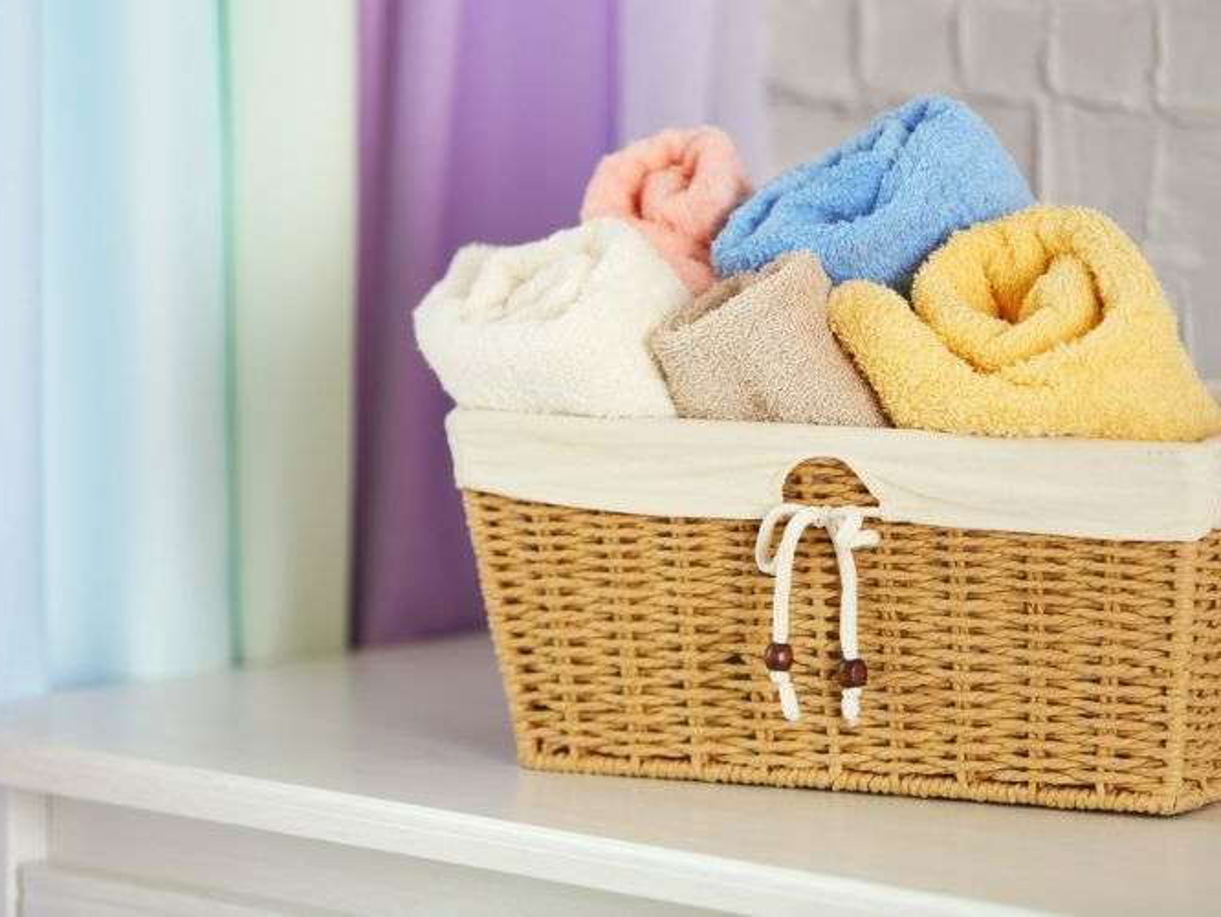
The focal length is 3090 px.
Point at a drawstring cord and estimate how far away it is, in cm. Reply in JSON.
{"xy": [849, 593], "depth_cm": 143.0}
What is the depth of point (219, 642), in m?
1.82
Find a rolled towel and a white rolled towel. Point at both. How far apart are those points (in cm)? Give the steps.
Rolled towel: pixel (880, 197), depth ≈ 149.4 cm
White rolled towel: pixel (554, 325), depth ≈ 147.6 cm
Gap across the image ≈ 17.0 cm
Depth gap = 149.4 − 147.6 = 1.8 cm
Straight-line distance = √(gap across the image² + depth gap²) = √(17.0² + 1.8²) = 17.1 cm
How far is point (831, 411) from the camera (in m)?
1.43
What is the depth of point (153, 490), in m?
1.76
